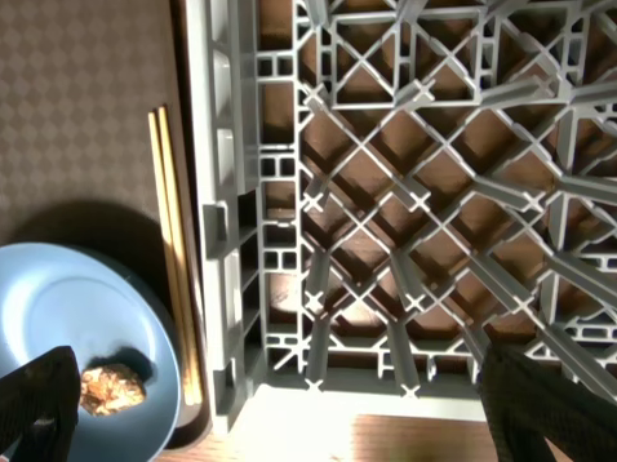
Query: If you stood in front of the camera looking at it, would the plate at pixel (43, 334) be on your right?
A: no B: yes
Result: B
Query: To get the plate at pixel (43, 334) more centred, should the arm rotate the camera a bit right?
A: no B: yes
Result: A
